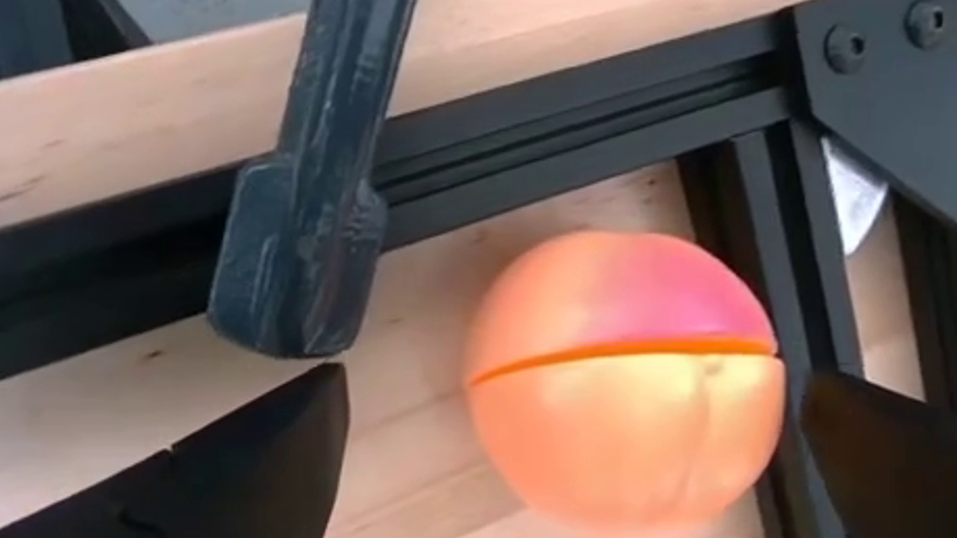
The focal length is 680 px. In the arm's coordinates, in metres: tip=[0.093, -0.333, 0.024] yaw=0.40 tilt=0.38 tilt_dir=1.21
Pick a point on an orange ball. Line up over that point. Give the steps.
Orange ball: pixel (626, 380)
Going straight down, the gripper lands at: (568, 396)
Gap right in the image ≈ 0.003 m
Gap up in the image ≈ 0.005 m
Image right, in the arm's axes = (cos(yaw), sin(yaw)) = (cos(0.40), sin(0.40)) = (0.921, 0.389)
Image up, in the arm's axes = (-sin(yaw), cos(yaw)) = (-0.389, 0.921)
Move = gap right · image right + gap up · image up = 0.003 · (0.921, 0.389) + 0.005 · (-0.389, 0.921) = (0.001, 0.006) m
New position = tip + move = (0.093, -0.333) + (0.001, 0.006) = (0.094, -0.327) m
Length of the move = √(0.001² + 0.006²) = 0.006 m
Lined up to begin with (within 0.02 m)? 0.006 < 0.02, so yes
